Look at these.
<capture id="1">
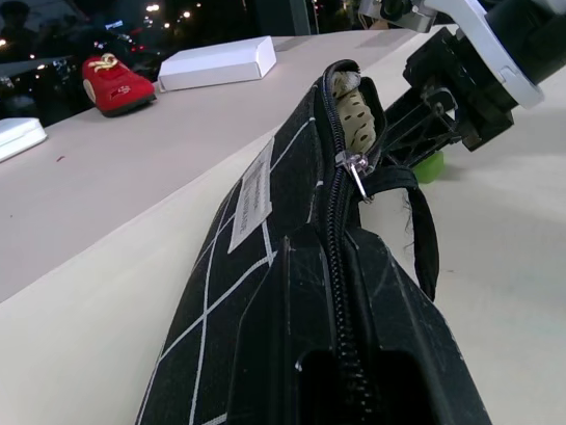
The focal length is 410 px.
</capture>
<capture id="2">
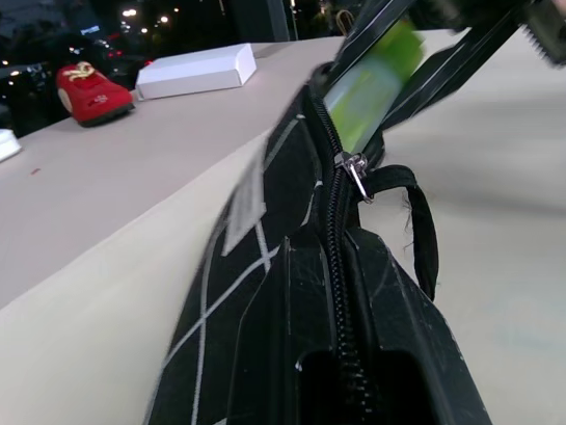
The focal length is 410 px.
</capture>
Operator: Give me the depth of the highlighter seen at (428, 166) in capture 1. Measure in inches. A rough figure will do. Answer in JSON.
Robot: {"result_in": 11}
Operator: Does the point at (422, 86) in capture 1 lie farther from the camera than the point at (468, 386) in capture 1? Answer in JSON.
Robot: {"result": true}
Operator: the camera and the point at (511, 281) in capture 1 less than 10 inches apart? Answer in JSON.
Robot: {"result": true}
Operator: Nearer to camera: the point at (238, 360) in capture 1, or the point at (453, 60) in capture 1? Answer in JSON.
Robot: {"result": "point at (238, 360) in capture 1"}
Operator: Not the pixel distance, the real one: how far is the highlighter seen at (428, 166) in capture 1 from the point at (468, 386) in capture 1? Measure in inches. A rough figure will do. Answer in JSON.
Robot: {"result_in": 9}
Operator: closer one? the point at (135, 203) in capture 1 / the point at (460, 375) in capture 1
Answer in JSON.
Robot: {"result": "point at (460, 375) in capture 1"}
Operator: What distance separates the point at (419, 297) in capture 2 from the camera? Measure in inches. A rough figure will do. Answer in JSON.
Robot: {"result_in": 3}
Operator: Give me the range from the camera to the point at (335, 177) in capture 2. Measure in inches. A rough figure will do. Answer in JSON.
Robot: {"result_in": 4}
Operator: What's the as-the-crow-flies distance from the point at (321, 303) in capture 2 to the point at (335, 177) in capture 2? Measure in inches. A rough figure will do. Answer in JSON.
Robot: {"result_in": 2}
